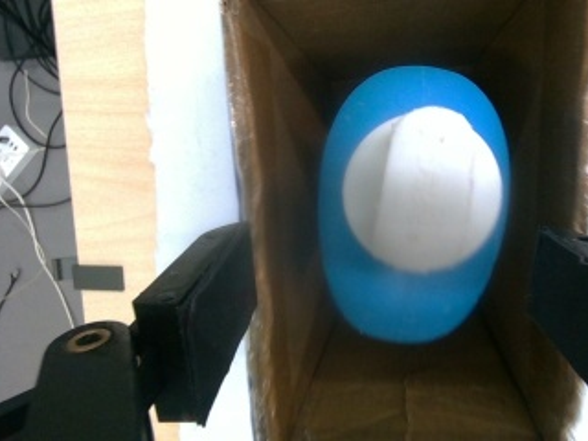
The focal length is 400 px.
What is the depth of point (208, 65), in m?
0.286
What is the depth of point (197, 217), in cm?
30.4
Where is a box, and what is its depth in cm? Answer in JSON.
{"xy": [460, 39], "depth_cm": 18.6}
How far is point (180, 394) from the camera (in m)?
0.069
